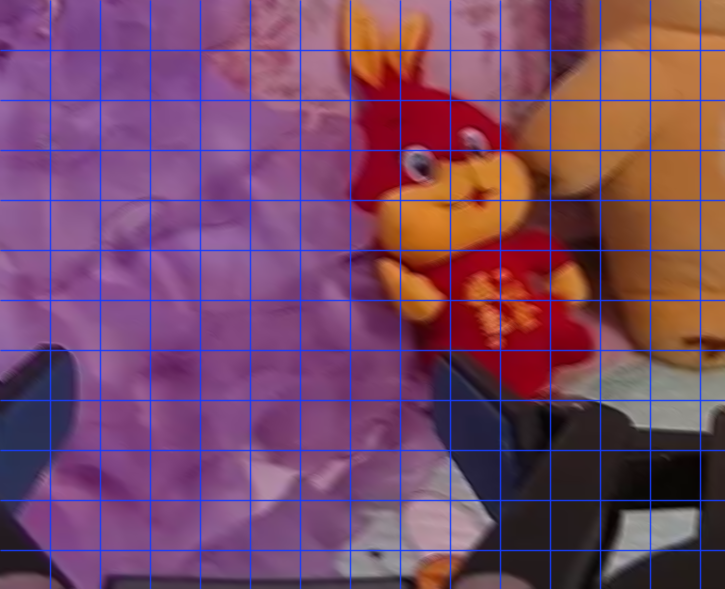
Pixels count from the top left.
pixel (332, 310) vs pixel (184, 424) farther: Pixel (332, 310)
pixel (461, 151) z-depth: 66.3 centimetres
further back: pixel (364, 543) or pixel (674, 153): Pixel (674, 153)
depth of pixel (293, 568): 44.5 centimetres
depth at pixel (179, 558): 42.4 centimetres
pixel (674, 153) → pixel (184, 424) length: 53.4 centimetres
